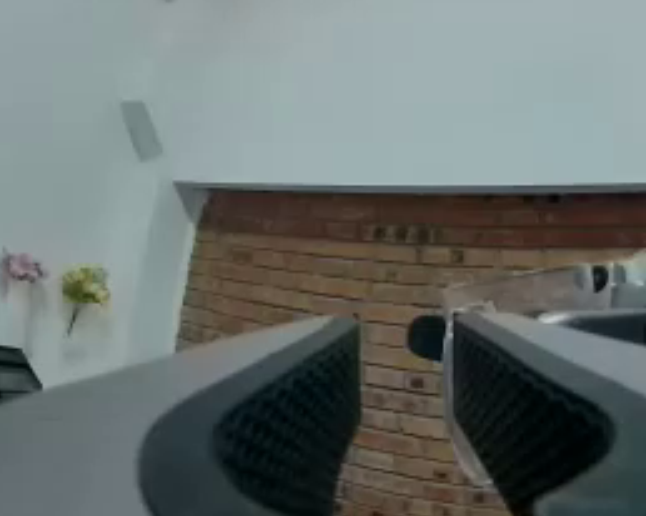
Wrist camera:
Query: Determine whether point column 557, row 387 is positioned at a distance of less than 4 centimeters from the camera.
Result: no
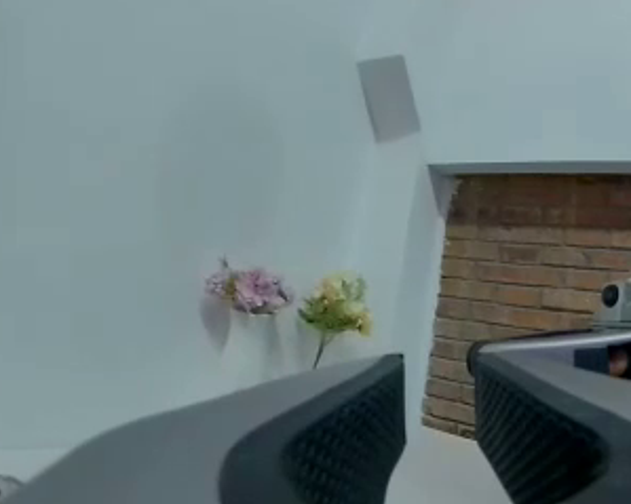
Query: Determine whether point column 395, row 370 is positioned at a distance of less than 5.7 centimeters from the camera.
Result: no
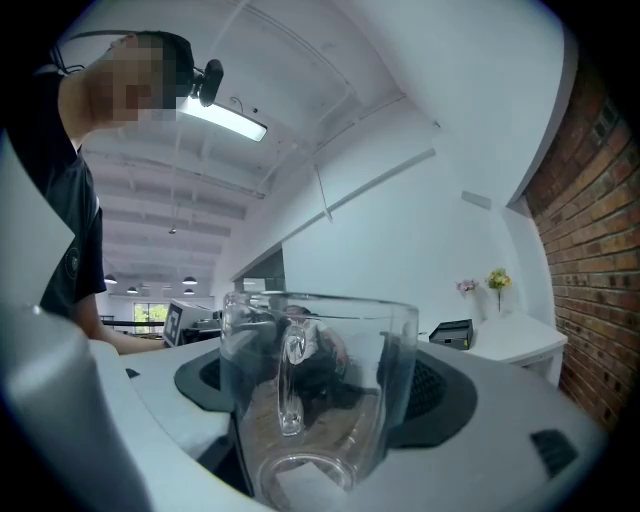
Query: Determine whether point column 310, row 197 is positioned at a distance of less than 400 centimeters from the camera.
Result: yes
